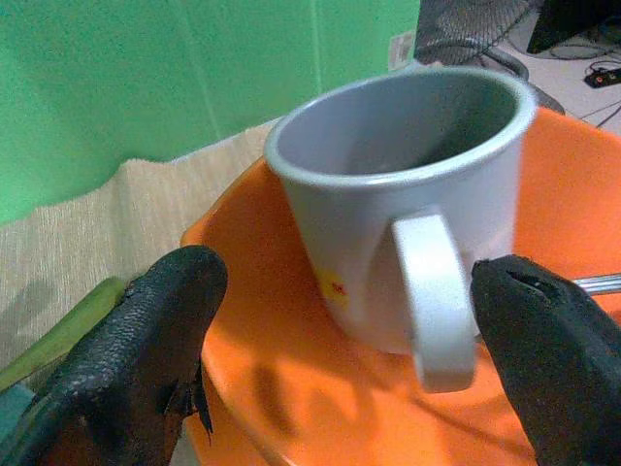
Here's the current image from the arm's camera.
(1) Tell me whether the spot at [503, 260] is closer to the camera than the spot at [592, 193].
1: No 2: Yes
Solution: 2
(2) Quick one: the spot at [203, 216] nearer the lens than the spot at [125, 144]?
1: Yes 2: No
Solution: 1
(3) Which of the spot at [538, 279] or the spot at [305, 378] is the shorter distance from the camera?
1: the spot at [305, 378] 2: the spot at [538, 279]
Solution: 2
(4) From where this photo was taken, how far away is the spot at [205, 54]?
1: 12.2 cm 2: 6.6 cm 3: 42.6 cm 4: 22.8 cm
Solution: 4
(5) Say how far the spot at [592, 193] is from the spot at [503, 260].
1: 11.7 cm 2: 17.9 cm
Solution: 1
